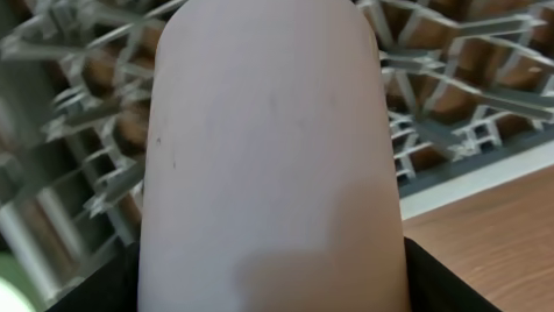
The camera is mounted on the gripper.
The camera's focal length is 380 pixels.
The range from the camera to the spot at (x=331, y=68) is 87 mm.
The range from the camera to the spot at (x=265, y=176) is 76 mm.
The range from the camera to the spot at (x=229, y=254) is 72 mm.
